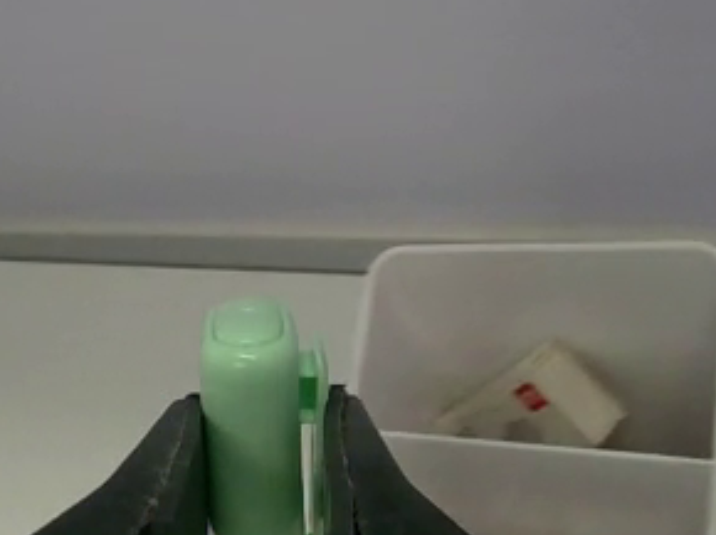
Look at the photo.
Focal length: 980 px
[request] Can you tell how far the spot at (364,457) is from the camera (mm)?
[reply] 115 millimetres
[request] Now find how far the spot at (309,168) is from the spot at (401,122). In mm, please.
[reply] 64 millimetres
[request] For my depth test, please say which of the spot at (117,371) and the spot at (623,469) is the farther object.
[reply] The spot at (117,371)
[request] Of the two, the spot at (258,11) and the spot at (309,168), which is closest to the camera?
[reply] The spot at (258,11)
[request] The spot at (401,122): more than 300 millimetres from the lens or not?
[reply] Yep
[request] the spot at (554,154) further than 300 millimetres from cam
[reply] Yep
